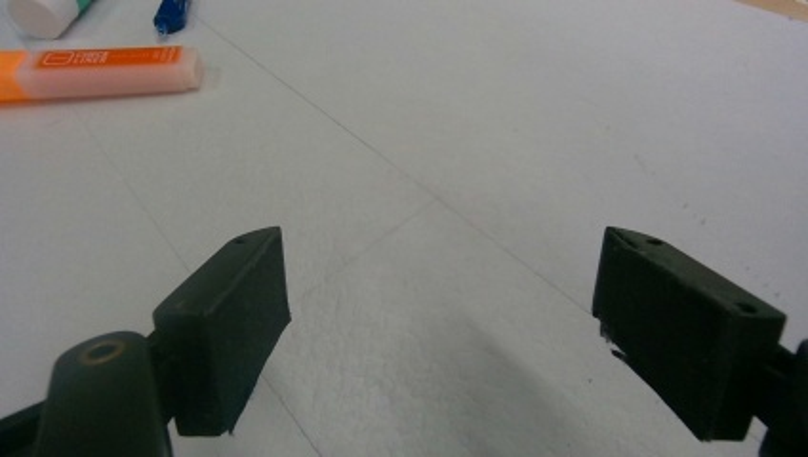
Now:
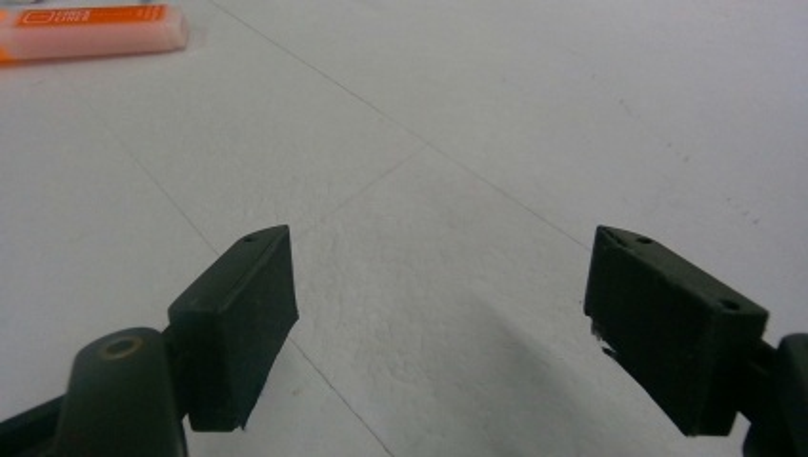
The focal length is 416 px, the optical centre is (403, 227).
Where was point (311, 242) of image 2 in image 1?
[314, 303]
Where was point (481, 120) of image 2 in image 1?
[491, 174]
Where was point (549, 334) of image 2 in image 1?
[557, 415]
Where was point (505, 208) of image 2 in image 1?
[514, 271]
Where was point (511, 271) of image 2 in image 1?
[519, 342]
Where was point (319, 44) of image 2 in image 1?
[331, 88]
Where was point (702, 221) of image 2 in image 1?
hidden
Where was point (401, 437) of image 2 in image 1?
out of view
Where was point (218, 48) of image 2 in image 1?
[230, 89]
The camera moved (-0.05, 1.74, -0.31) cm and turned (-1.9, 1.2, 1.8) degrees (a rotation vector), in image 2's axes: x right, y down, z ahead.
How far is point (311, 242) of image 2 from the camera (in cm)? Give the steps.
Match in image 1: (314, 303)
Lens distortion: small
Without the rotation = (314, 303) rotated by (1.9, -1.2, -1.8) degrees = (308, 292)
Parallax in y = 292 − 242 = 50 px
Pixels from centre = 292 − 227 = 65 px
Depth = (focal length × move down − pixels from centre × move ahead) / parallax = (416 × 1.74 − 65 × (-0.31)) / 50 = (723.84 − (-20.15)) / 50 = 743.99 / 50 = 14.9 cm
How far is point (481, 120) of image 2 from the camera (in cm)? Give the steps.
Match in image 1: (491, 174)
Lens distortion: small
Without the rotation = (491, 174) rotated by (1.9, -1.2, -1.8) degrees = (480, 158)
Parallax in y = 158 − 120 = 38 px
Pixels from centre = 158 − 227 = -69 px
Depth = (focal length × move down − pixels from centre × move ahead) / parallax = (416 × 1.74 − (-69) × (-0.31)) / 38 = (723.84 − 21.39) / 38 = 702.45 / 38 = 18.5 cm
